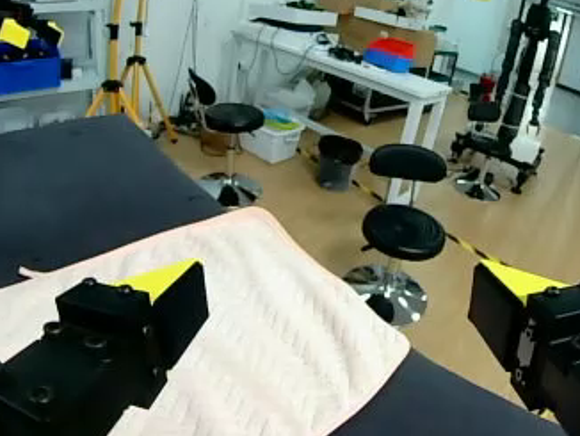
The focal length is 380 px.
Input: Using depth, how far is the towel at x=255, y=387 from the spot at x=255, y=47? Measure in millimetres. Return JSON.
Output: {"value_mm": 2572}
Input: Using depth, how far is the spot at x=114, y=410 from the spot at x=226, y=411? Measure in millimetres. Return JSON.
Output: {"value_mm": 294}
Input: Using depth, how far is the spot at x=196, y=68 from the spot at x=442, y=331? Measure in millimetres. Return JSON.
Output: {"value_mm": 2169}
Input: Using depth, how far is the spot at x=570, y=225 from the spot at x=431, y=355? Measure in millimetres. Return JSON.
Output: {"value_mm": 1512}
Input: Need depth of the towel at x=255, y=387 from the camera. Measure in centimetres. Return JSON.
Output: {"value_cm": 34.7}
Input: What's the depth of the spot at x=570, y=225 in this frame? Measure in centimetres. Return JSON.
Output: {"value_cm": 192.1}
